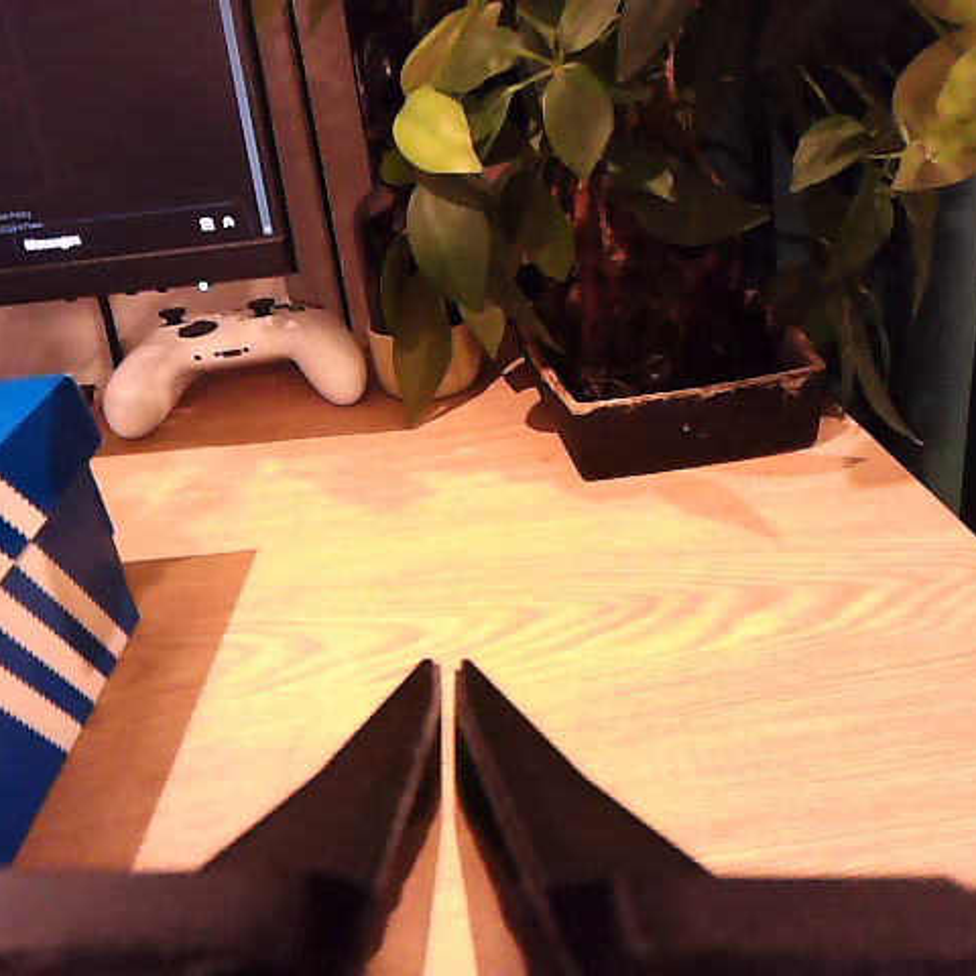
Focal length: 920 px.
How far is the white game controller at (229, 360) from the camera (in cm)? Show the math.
Real size: about 14.9 cm
Endpoints: (109, 380), (354, 341)
Size in the image = sqrt((354 - 109)^2 + (380 - 341)^2) = 248 px
Distance = focal length * real size / size in the image = 920 * 14.9 / 248 = 55.3 cm
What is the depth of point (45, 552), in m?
0.328
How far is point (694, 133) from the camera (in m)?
0.399
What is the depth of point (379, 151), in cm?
51.8
